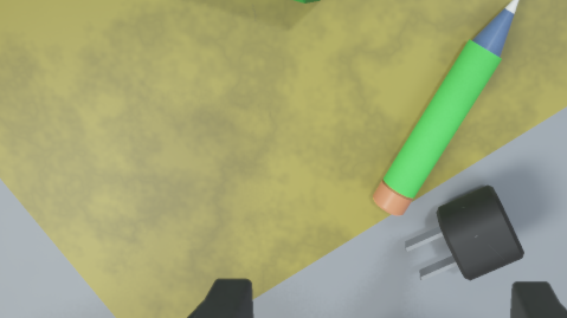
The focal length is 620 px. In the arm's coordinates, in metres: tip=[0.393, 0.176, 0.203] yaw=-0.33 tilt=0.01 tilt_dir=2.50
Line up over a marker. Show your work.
Marker: pixel (444, 115)
Spot straight below the gripper: (384, 163)
Offset right in the image ≈ 0.021 m
Offset up in the image ≈ 0.021 m
Image right, in the arm's axes = (cos(yaw), sin(yaw)) = (cos(-0.33), sin(-0.33)) = (0.946, -0.324)
Image up, in the arm's axes = (-sin(yaw), cos(yaw)) = (0.324, 0.946)
Move = offset right × image right + offset up × image up = 0.021 × (0.946, -0.324) + 0.021 × (0.324, 0.946) = (0.027, 0.013) m
New position = tip + move = (0.393, 0.176) + (0.027, 0.013) = (0.420, 0.189) m
Length of the move = √(0.027² + 0.013²) = 0.030 m
Lined up already (within 0.02 m)? 0.030 ≥ 0.02, so no
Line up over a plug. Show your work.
Plug: pixel (472, 235)
Spot straight below the gripper: (384, 163)
Offset right in the image ≈ 0.031 m
Offset up in the image ≈ -0.018 m
Image right, in the arm's axes = (cos(yaw), sin(yaw)) = (cos(-0.33), sin(-0.33)) = (0.946, -0.324)
Image up, in the arm's axes = (-sin(yaw), cos(yaw)) = (0.324, 0.946)
Move = offset right × image right + offset up × image up = 0.031 × (0.946, -0.324) + (-0.018) × (0.324, 0.946) = (0.023, -0.027) m
New position = tip + move = (0.393, 0.176) + (0.023, -0.027) = (0.416, 0.149) m
Length of the move = √(0.023² + (-0.027)²) = 0.035 m
Lined up already (within 0.02 m)? 0.035 ≥ 0.02, so no
